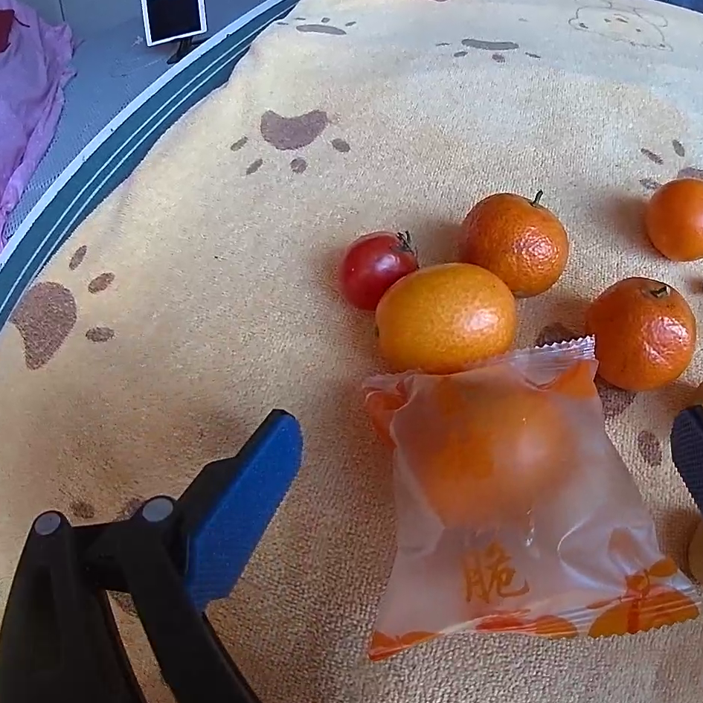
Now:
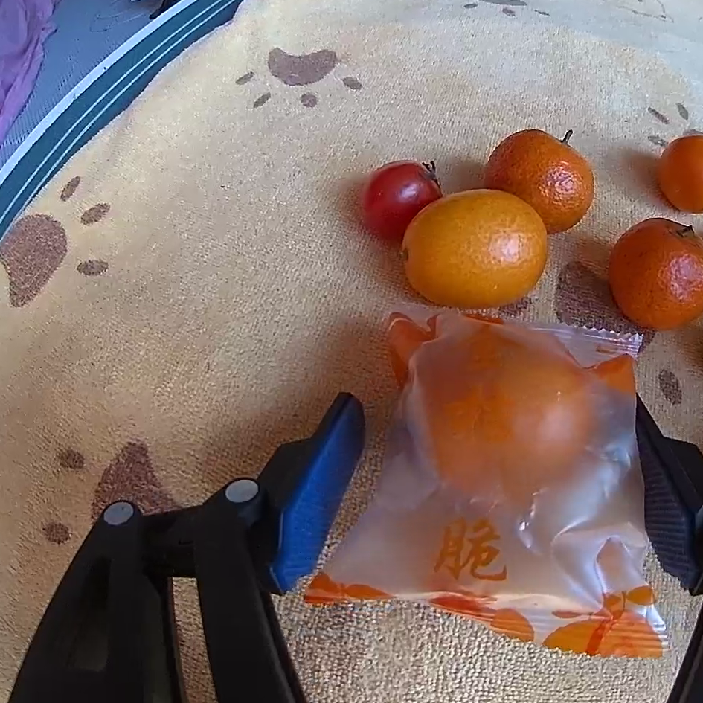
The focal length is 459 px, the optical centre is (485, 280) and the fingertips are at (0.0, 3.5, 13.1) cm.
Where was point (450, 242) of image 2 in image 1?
[416, 321]
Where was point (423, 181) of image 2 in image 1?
[395, 255]
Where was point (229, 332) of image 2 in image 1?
[221, 401]
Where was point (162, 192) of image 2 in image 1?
[161, 262]
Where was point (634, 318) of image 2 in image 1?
[610, 380]
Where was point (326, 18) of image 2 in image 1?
[318, 77]
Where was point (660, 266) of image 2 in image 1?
[631, 331]
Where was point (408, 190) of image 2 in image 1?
[381, 264]
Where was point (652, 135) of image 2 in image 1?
[644, 178]
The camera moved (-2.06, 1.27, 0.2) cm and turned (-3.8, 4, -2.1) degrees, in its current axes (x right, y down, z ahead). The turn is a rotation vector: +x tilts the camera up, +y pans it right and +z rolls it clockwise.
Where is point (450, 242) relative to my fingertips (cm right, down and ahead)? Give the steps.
In image 1: (416, 321)
Lens distortion: small
Without the rotation = (416, 321) rotated by (3.8, -4, 2.1) degrees = (382, 288)
Shift in x = 382 - 450 = -68 px
Pixels from centre = 382 - 485 = -103 px
Depth = (focal length · move right - pixels from centre · move ahead) / shift = (459 · (-2.06) - (-103) · 0.2) / (-68) = (-945.54 - (-20.6)) / (-68) = -924.94 / (-68) = 13.6 cm
Right of the camera = (x - centre x) · depth / focal length = (450 - 485) · 13.6 / 459 = -1.0 cm
Down from the camera = (y - centre y) · depth / focal length = (242 - 280) · 13.6 / 459 = -1.1 cm
Offset = (right, down, depth) - fingertips = (-1.0, -1.1, 13.6) - (0.0, 3.5, 13.1) = (-1.0, -4.6, 0.5) cm
Would the fingertips close on that exact spot? no
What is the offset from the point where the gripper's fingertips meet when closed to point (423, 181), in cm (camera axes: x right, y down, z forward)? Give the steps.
In image 1: (395, 255)
Lens distortion: small
Without the rotation = (395, 255) rotated by (3.8, -4, 2.1) degrees = (362, 220)
Shift in x = 362 - 423 = -61 px
Pixels from centre = 362 - 485 = -123 px
Depth = (focal length · move right - pixels from centre · move ahead) / shift = (459 · (-2.06) - (-123) · 0.2) / (-61) = (-945.54 - (-24.6)) / (-61) = -920.94 / (-61) = 15.1 cm
Right of the camera = (x - centre x) · depth / focal length = (423 - 485) · 15.1 / 459 = -2.0 cm
Down from the camera = (y - centre y) · depth / focal length = (181 - 280) · 15.1 / 459 = -3.3 cm
Offset = (right, down, depth) - fingertips = (-2.0, -3.3, 15.1) - (0.0, 3.5, 13.1) = (-2.0, -6.8, 2.0) cm
Would the fingertips close on that exact spot? no
